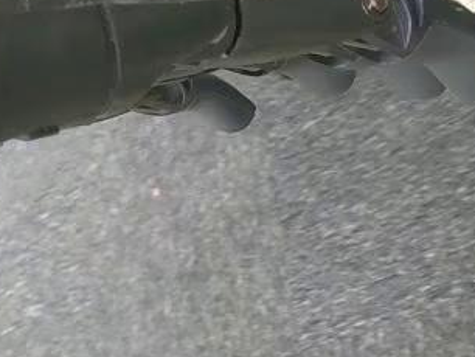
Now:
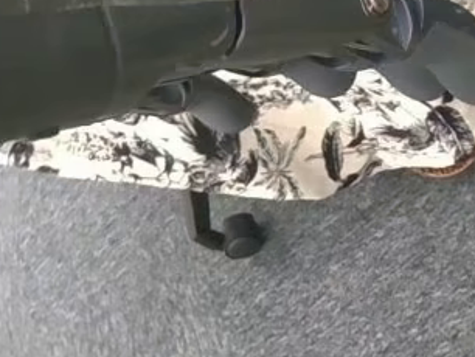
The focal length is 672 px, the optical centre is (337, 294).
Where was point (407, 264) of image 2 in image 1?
[468, 118]
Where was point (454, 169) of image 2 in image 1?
out of view
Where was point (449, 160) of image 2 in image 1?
out of view
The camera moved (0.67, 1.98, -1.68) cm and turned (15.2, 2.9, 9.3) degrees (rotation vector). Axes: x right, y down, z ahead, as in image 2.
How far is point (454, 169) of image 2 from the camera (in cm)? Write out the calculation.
Match in image 1: out of view, so can't triangulate
Depth by eye ~ 65.0 cm
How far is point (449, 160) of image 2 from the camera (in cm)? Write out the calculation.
Match in image 1: out of view, so can't triangulate
Depth by eye ~ 61.8 cm
